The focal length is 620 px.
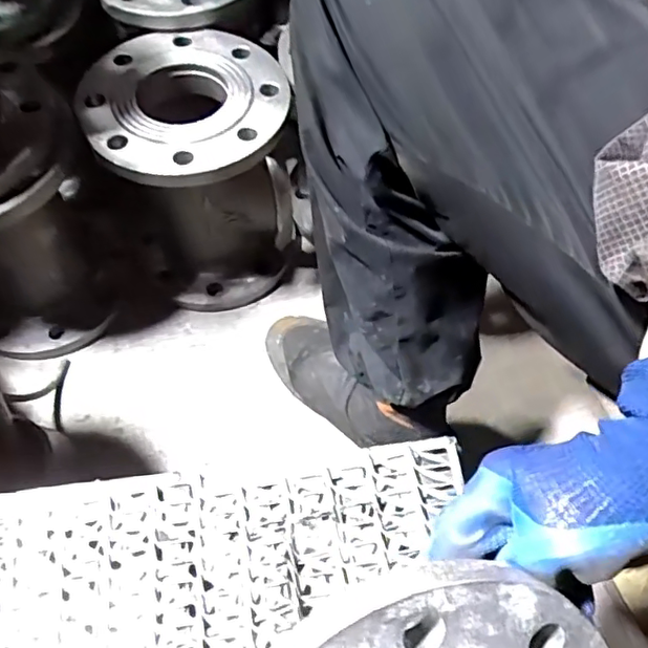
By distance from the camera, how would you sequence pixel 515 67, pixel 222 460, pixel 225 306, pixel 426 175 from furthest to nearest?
pixel 225 306 > pixel 222 460 > pixel 426 175 > pixel 515 67

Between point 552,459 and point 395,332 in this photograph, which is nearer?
point 552,459

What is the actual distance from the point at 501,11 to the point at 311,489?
0.299 m

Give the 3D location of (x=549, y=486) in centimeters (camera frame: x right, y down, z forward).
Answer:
(9.8, 7.0, 26.9)

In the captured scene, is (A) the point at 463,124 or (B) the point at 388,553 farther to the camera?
(B) the point at 388,553

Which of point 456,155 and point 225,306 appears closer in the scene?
point 456,155

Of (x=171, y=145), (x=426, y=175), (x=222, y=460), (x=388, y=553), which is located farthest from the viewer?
(x=222, y=460)

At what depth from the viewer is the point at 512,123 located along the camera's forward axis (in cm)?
32.1

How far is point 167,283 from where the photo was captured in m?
0.722

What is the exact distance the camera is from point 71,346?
681mm

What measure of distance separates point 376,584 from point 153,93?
490mm

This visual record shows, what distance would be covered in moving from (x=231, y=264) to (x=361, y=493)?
1.300 feet

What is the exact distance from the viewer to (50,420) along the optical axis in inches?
25.21

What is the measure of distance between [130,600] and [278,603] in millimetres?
90

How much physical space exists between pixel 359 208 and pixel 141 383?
38.3cm

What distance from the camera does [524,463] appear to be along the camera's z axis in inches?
11.24

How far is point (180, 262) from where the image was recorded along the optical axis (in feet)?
2.410

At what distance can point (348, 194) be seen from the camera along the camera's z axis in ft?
1.295

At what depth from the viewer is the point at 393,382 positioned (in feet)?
1.609

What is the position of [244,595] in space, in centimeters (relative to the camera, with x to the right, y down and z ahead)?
(-4.8, 16.5, 37.9)

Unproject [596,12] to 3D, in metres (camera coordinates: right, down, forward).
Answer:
(0.138, -0.158, 0.315)

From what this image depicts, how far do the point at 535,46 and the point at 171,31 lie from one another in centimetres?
43.2

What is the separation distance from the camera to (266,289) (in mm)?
731
